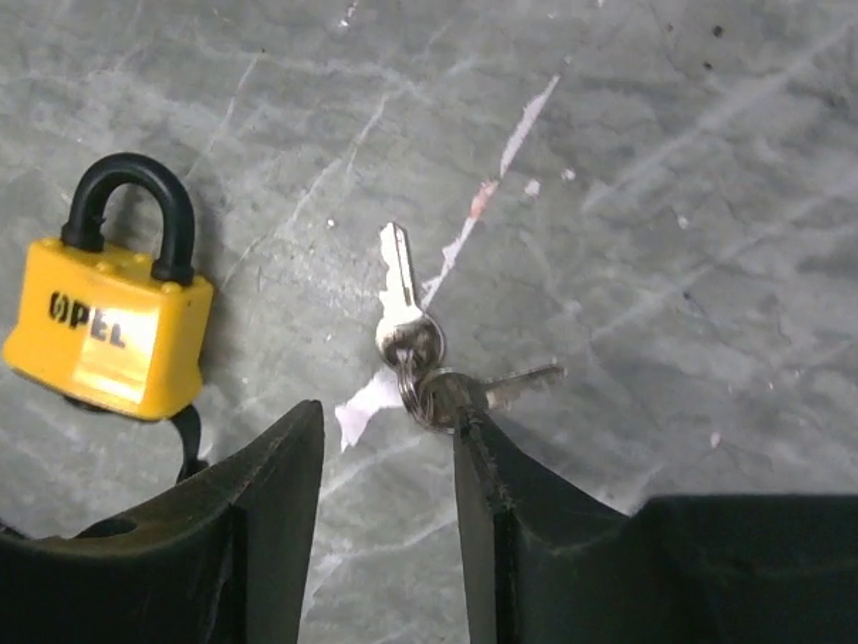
Of the key at [449, 391] and the black shackle at [124, 169], the object closer to the gripper's fingertips is the key.
To reach the yellow padlock at [107, 337], the key at [449, 391] would have to move horizontally in the image, toward the left.
